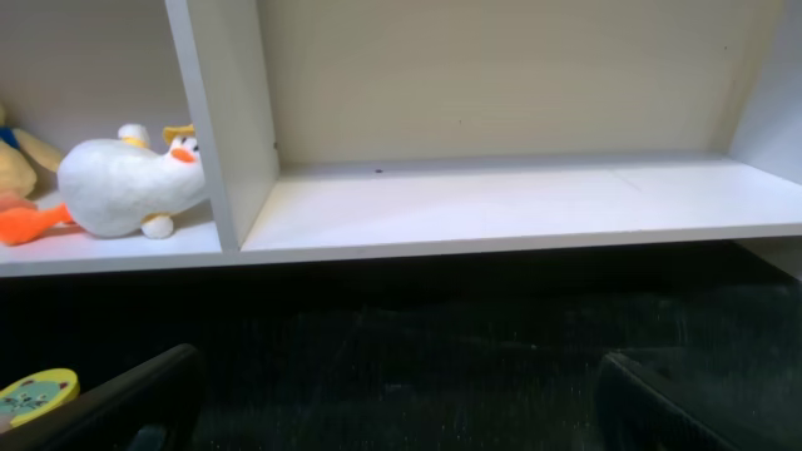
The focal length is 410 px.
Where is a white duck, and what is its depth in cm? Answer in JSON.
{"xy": [125, 188], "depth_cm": 30.1}
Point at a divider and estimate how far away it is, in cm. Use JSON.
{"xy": [221, 125], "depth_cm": 28.1}
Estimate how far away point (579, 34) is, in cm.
44.0
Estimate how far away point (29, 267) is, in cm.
29.9
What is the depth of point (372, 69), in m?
0.44
